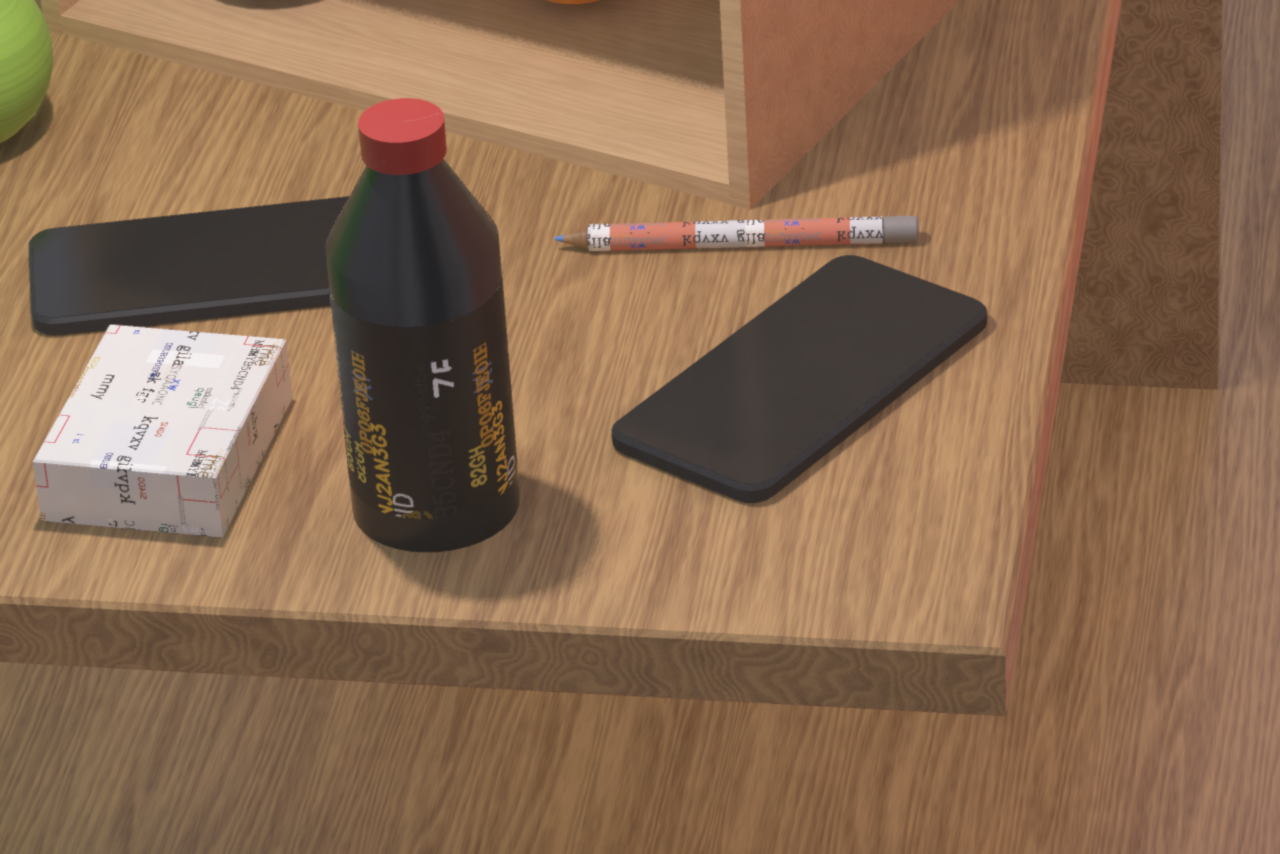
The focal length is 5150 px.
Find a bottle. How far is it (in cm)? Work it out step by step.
Position in the image: (421, 342)
Endpoints: (398, 98), (441, 551)
Span in the image = √((441 - 398)² + (551 - 98)²) = 455 px
True span ≈ 16.9 cm
Distance from the camera = focal length × true span / span in the image = 5150 × 16.9 / 455 = 191.3 cm
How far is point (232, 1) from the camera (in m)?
2.175
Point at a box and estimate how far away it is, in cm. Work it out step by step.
Position in the image: (163, 431)
Endpoints: (56, 420), (270, 440)
Span in the image = √((270 - 56)² + (440 - 420)²) = 215 px
True span ≈ 8.0 cm
Distance from the camera = focal length × true span / span in the image = 5150 × 8.0 / 215 = 191.6 cm
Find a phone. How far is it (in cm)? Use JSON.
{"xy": [181, 267], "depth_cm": 200.4}
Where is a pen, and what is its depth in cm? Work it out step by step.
Position in the image: (745, 233)
Endpoints: (555, 238), (918, 229)
Span in the image = √((918 - 555)² + (238 - 229)²) = 363 px
True span ≈ 14.2 cm
Distance from the camera = focal length × true span / span in the image = 5150 × 14.2 / 363 = 201.5 cm
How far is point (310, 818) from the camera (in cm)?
271.7
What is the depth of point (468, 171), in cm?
206.8
